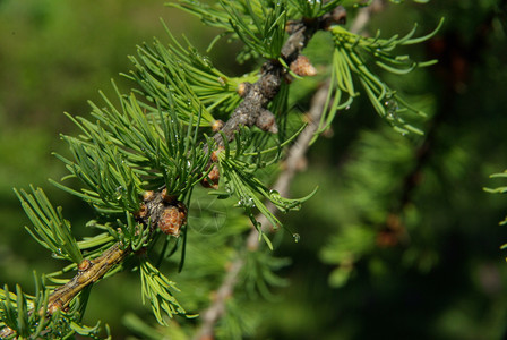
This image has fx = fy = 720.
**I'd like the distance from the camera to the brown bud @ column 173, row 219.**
0.189 m

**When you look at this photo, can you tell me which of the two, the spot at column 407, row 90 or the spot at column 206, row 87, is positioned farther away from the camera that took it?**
the spot at column 407, row 90

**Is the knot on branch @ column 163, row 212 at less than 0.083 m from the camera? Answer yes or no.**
no

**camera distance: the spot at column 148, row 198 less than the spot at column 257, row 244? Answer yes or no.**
yes

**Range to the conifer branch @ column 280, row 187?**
0.287 m

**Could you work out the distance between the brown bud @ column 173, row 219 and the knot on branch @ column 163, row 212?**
0.003 m

